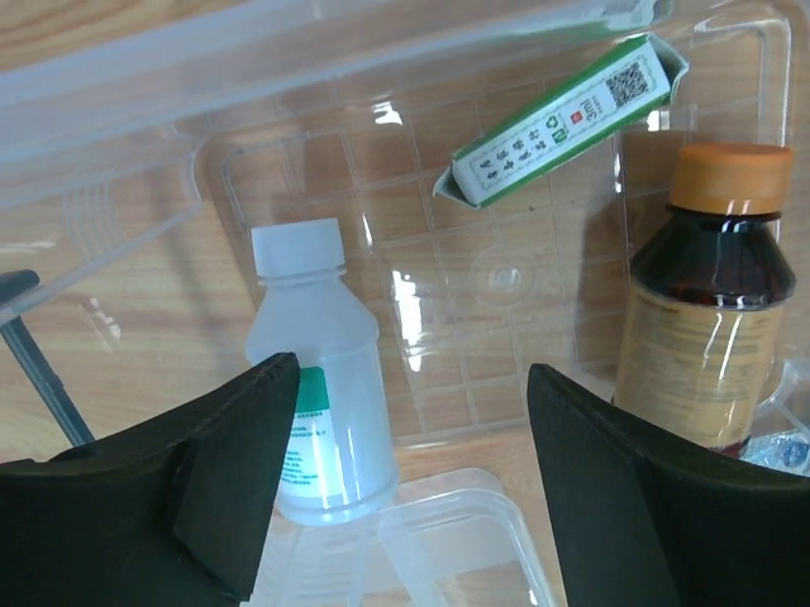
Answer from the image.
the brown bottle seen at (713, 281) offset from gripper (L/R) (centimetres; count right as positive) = +9
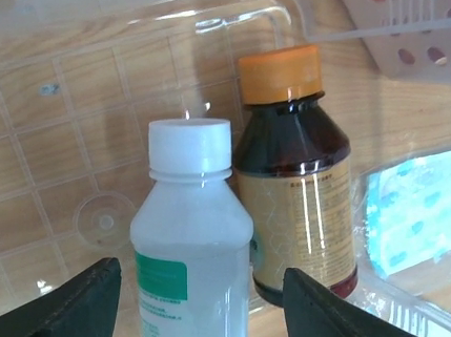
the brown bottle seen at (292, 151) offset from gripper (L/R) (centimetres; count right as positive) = +3
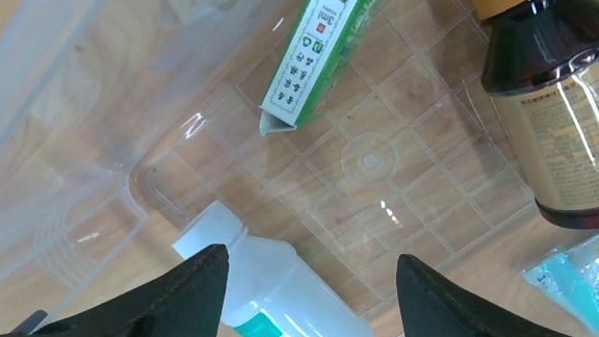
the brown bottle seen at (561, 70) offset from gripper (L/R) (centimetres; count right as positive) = +8
